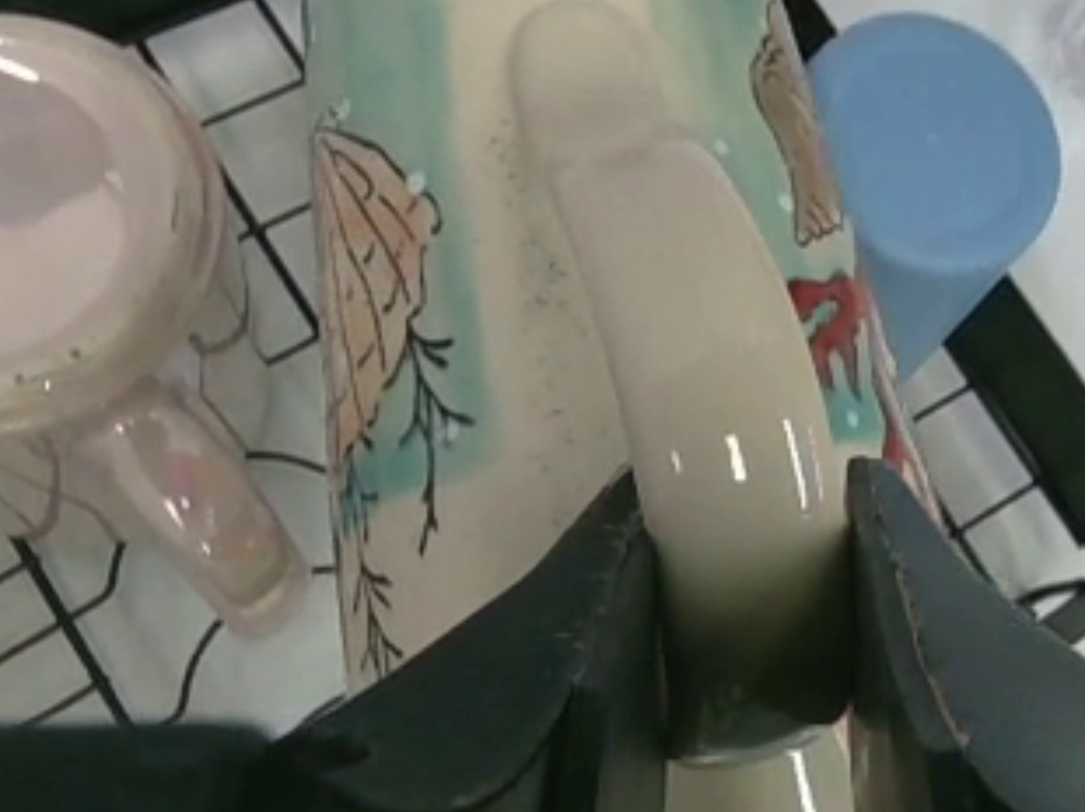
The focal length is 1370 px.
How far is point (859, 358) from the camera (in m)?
0.175
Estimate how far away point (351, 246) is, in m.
0.178
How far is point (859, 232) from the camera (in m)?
0.278
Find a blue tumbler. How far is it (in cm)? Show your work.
Location: (936, 124)
Opposite edges: (902, 15), (987, 289)
Apparent span = √((987 - 902)² + (289 - 15)²) = 287 px
True span ≈ 6.2 cm
Distance = focal length × true span / apparent span = 1370 × 6.2 / 287 = 29.6 cm
